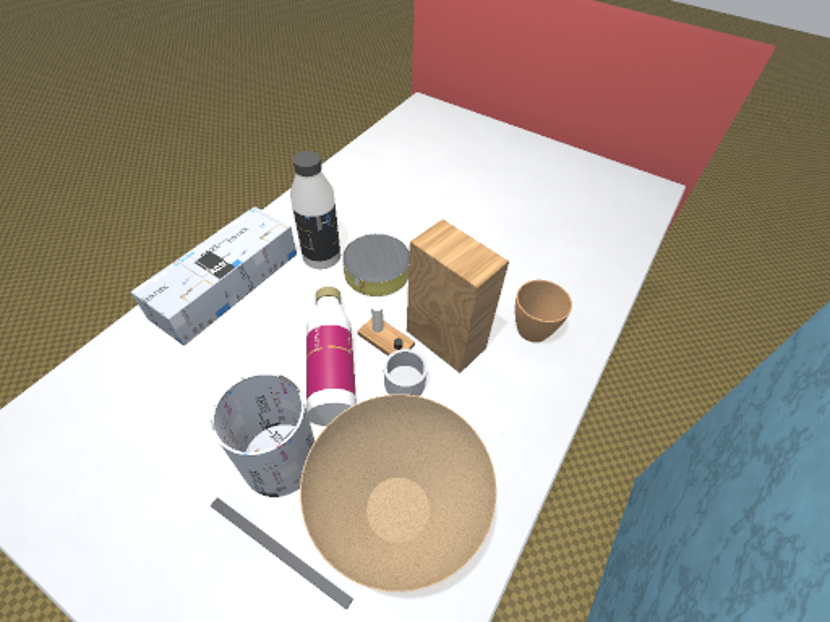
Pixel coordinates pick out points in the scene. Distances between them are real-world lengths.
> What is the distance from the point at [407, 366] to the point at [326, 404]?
Roughly 11 centimeters
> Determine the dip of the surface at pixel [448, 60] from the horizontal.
Roughly 90 degrees
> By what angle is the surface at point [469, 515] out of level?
Roughly 56 degrees
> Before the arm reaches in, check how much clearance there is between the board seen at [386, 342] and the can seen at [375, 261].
Roughly 3 centimeters
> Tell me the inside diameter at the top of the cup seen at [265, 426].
Roughly 7 centimeters
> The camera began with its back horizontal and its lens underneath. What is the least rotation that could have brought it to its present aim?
Roughly 39 degrees
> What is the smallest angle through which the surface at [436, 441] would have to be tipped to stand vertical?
Roughly 35 degrees
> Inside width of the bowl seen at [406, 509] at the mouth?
Roughly 16 centimeters
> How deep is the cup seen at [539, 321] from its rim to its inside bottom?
Roughly 5 centimeters
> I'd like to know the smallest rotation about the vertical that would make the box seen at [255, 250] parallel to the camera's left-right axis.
Roughly 55 degrees
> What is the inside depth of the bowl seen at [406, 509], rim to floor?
Roughly 7 centimeters
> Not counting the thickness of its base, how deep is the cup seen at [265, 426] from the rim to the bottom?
Roughly 10 centimeters
